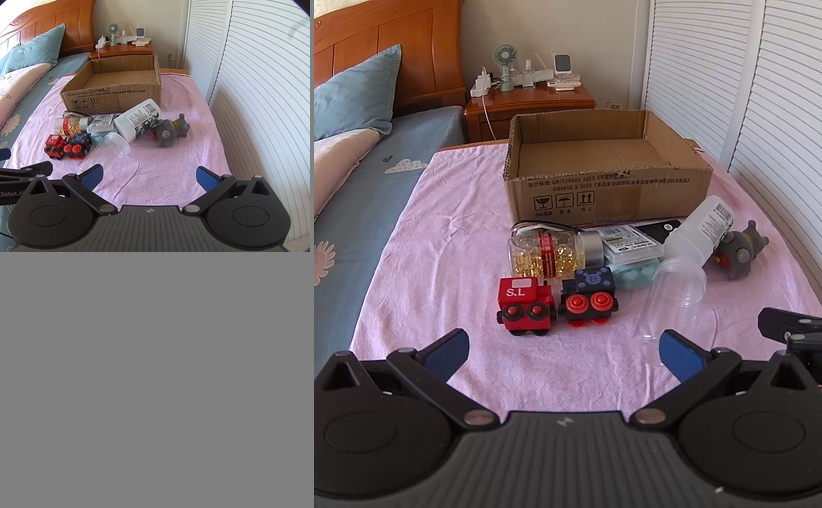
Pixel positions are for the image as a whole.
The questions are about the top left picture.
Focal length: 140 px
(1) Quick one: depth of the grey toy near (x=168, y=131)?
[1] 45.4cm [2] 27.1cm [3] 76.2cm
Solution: 2
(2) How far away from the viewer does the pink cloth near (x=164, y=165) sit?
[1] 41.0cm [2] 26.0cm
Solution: 2
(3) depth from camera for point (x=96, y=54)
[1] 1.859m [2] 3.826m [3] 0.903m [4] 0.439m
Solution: 3
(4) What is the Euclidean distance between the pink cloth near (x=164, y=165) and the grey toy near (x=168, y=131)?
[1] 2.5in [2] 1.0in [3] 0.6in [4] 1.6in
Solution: 1
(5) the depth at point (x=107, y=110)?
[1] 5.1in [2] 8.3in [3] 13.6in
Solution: 3
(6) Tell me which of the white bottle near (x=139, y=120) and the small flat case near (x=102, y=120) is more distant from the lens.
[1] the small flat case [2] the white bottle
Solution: 1
